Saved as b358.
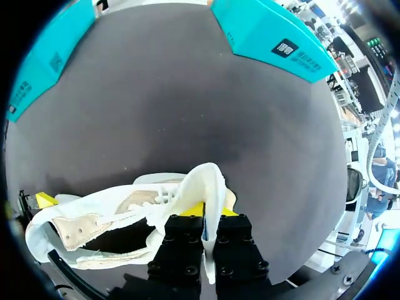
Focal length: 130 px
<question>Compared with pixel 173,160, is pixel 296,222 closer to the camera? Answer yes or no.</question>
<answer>No</answer>
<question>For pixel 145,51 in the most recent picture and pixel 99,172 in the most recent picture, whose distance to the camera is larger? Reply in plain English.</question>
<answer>Pixel 145,51 in the most recent picture, it's more distant.</answer>
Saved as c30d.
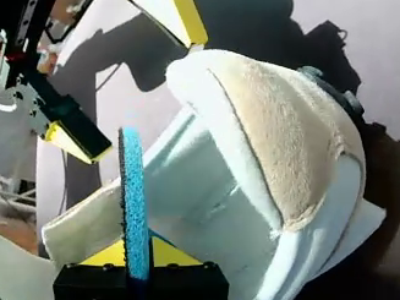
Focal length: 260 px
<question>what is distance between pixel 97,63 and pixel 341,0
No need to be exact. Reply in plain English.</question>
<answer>~413 millimeters</answer>
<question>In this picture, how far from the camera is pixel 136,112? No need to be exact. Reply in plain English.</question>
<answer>Pixel 136,112 sits about 295 millimeters away.</answer>
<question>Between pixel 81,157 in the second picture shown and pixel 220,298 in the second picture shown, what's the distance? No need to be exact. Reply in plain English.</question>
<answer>Roughly 111 millimeters.</answer>
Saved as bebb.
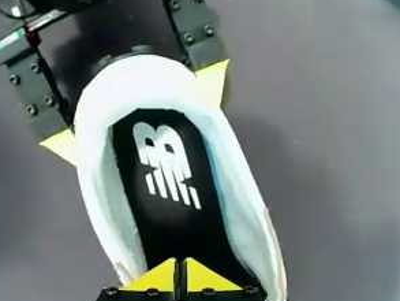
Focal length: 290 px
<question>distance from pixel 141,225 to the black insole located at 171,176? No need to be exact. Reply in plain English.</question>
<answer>Looks like 38 millimeters.</answer>
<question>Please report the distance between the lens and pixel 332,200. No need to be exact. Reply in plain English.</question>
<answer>Depth: 252 millimeters.</answer>
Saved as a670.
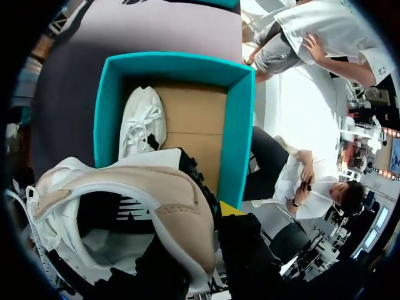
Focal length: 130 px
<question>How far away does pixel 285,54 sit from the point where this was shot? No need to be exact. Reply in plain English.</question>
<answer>Its depth is about 441 millimeters.</answer>
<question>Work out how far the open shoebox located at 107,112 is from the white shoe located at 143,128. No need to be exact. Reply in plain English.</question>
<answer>They're about 91 millimeters apart.</answer>
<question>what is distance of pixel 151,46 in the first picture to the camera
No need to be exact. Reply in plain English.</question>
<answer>Maybe 170 millimeters.</answer>
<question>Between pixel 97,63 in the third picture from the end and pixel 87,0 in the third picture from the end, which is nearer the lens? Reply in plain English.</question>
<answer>Should be pixel 97,63 in the third picture from the end.</answer>
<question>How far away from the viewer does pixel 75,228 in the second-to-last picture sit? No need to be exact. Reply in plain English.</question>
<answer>Its depth is about 204 millimeters.</answer>
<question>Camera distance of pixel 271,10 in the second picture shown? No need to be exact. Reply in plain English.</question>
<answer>The depth is 202 millimeters.</answer>
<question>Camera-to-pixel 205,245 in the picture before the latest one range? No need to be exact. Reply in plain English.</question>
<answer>Its depth is about 175 millimeters.</answer>
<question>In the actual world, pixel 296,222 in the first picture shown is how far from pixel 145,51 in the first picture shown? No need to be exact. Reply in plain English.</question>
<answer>They're about 481 millimeters apart.</answer>
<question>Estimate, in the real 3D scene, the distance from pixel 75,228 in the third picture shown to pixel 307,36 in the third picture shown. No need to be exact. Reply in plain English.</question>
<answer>My estimate is 256 millimeters.</answer>
